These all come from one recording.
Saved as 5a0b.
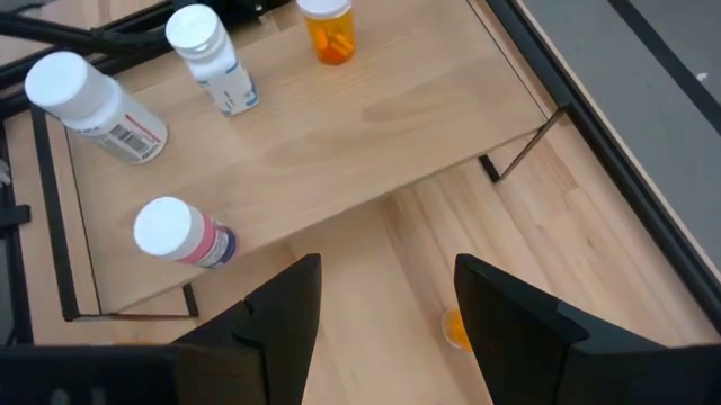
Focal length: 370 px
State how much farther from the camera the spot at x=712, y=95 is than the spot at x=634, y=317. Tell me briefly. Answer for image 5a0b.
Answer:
96.1 centimeters farther.
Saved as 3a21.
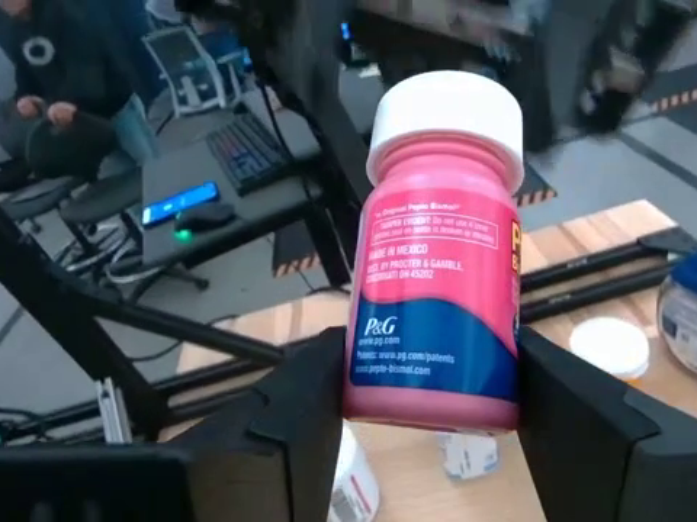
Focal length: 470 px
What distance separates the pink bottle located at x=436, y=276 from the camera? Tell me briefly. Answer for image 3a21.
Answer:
Approximately 9.0 centimeters.
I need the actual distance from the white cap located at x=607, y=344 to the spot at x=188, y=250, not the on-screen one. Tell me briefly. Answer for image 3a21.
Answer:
I get 74.7 centimeters.
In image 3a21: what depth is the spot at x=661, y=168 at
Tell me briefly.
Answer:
222.4 centimeters.
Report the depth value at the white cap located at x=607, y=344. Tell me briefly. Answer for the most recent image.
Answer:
I'd say 27.9 centimeters.
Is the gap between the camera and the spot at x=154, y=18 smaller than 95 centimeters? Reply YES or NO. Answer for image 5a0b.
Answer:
YES
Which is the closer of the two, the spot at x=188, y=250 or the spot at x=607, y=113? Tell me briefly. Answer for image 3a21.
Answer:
I'd say the spot at x=607, y=113.
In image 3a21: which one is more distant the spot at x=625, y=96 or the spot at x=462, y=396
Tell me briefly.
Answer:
The spot at x=625, y=96 is further away.
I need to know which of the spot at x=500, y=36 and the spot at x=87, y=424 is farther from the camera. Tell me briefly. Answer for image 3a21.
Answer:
The spot at x=87, y=424 lies farther out.
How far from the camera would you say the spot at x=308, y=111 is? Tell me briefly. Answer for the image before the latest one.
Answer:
33.3 centimeters.
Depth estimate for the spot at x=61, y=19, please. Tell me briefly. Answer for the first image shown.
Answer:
Roughly 57.7 centimeters.
